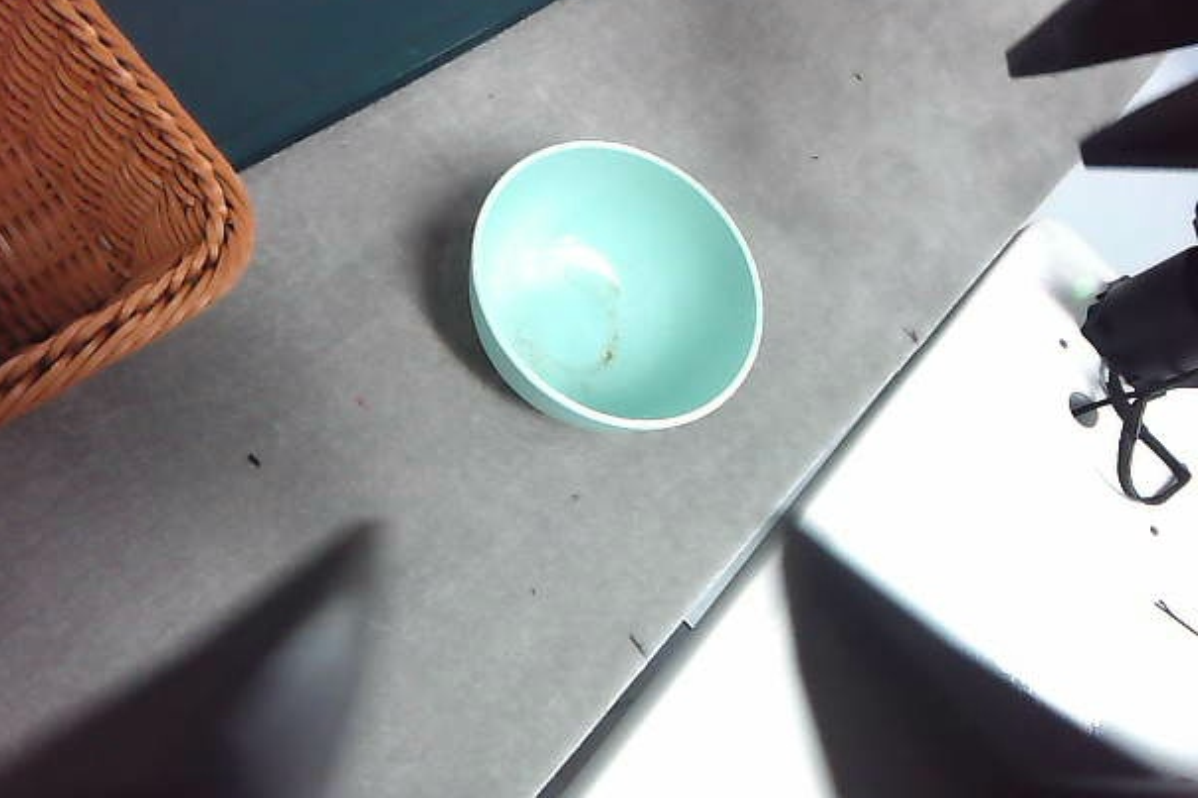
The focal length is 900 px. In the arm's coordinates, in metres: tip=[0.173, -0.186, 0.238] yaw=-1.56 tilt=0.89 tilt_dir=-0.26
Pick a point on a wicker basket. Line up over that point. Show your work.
Wicker basket: at (109, 214)
Going straight down, the gripper lands at: (381, 699)
Error right in the picture ≈ -0.113 m
Error up in the picture ≈ 0.152 m
Picture right, in the arm's axes = (cos(yaw), sin(yaw)) = (cos(-1.56), sin(-1.56)) = (0.011, -1.000)
Picture up, in the arm's axes = (-sin(yaw), cos(yaw)) = (1.000, 0.011)
Move = error right × picture right + error up × picture up = -0.113 × (0.011, -1.000) + 0.152 × (1.000, 0.011) = (0.151, 0.115) m
New position = tip + move = (0.173, -0.186) + (0.151, 0.115) = (0.324, -0.071) m
Distance to move = √(0.151² + 0.115²) = 0.190 m
Lined up before moving (within 0.02 m)? 0.190 ≥ 0.02, so no
